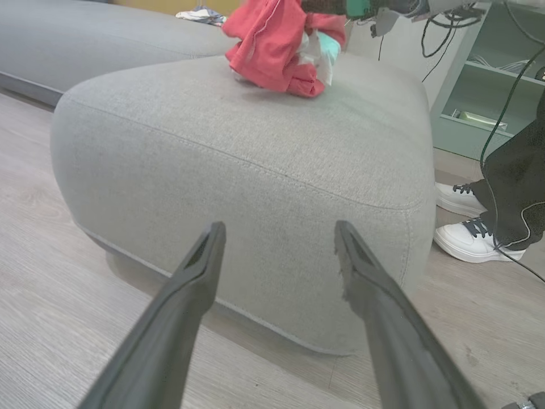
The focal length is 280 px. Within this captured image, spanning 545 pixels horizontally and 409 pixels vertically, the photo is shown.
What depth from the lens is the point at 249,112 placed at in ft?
1.126

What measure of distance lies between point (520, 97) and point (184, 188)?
172.0cm

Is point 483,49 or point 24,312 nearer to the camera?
point 24,312

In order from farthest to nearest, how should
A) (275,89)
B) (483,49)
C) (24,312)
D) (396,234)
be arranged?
(483,49)
(24,312)
(275,89)
(396,234)

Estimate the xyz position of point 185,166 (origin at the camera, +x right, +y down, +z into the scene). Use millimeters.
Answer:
(-98, -44, 320)

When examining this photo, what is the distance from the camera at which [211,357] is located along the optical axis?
45.9 centimetres

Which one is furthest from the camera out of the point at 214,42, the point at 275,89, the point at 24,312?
the point at 214,42

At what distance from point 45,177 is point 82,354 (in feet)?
1.822

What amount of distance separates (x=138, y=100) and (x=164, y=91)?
3.5 cm

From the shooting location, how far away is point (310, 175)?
28.7 centimetres

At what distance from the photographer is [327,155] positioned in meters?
0.302

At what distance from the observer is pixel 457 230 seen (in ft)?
2.498

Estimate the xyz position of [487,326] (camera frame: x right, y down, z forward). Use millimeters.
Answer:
(472, 270, 582)

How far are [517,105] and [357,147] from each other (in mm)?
1561

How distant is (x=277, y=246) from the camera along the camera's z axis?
30.6 cm

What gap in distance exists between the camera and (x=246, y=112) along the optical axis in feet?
1.124

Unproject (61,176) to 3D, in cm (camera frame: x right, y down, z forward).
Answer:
(-32.0, -4.3, 43.0)

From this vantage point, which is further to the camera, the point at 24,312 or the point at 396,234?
the point at 24,312

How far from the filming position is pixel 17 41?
96.3 centimetres

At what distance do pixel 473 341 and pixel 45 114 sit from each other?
151.8 centimetres

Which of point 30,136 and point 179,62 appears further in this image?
point 30,136

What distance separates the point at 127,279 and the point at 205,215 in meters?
0.330

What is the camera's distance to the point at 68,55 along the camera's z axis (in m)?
0.895
